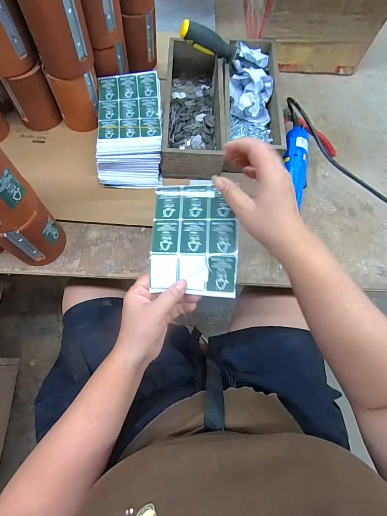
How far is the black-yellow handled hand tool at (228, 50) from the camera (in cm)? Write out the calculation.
Opposite edges: (180, 29), (267, 67)
Real size across the line of sight: about 17.5 cm
Apparent size = sqrt((267 - 180)^2 + (67 - 29)^2) = 95 px
Focal length: about 260 px
Distance = focal length * real size / apparent size = 260 * 17.5 / 95 = 47.9 cm
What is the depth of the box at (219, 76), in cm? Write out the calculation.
Opposite edges: (178, 38), (178, 179)
Real size across the line of sight: about 26.4 cm
Apparent size = 179 - 38 = 141 px
Distance = focal length * real size / apparent size = 260 * 26.4 / 141 = 48.7 cm
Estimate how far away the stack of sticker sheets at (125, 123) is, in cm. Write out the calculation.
Opposite edges: (129, 73), (129, 188)
Real size across the line of sight: about 20.1 cm
Apparent size = 188 - 73 = 115 px
Distance = focal length * real size / apparent size = 260 * 20.1 / 115 = 45.4 cm
